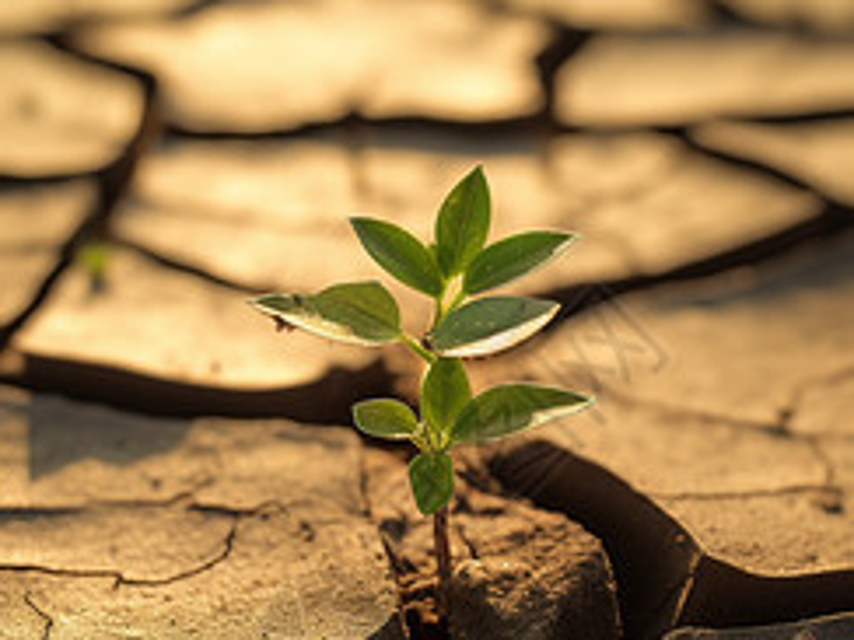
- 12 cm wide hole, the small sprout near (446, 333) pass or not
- yes
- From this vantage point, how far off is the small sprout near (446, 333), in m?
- The depth is 0.512 m.
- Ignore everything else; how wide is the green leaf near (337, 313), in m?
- I'd put it at 0.013 m.
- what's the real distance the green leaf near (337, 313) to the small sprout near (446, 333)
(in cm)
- I get 2.8 cm.
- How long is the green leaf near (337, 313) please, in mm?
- I make the green leaf near (337, 313) about 37 mm.
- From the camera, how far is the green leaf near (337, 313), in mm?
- Around 513 mm.
